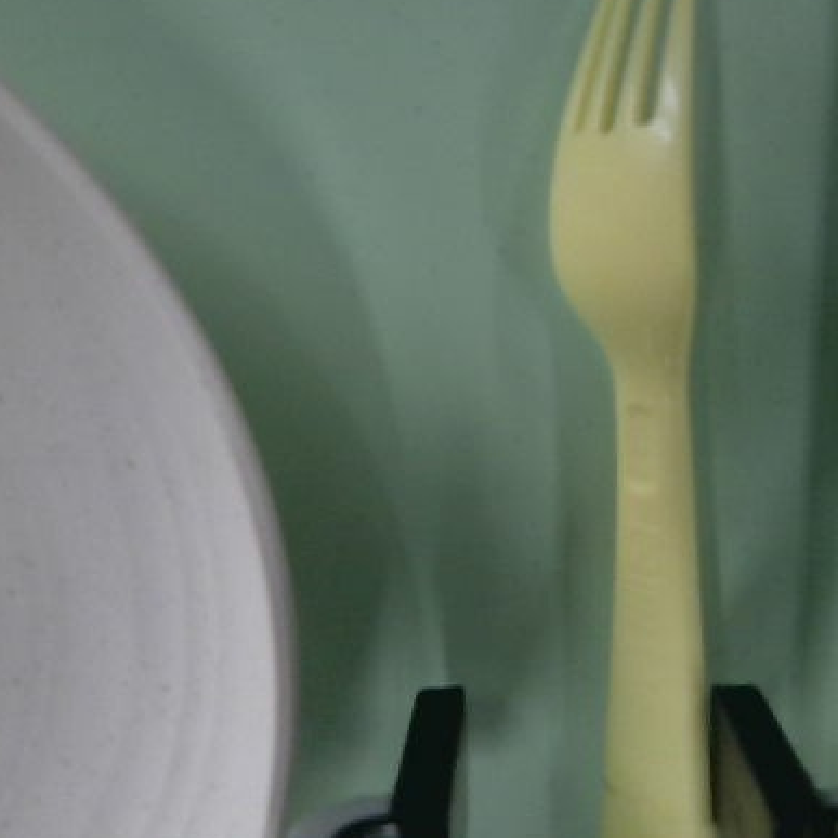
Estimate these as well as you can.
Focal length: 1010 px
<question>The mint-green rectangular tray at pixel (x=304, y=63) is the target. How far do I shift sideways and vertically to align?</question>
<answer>Move 42 millimetres to the left and 105 millimetres up to align with the mint-green rectangular tray.</answer>
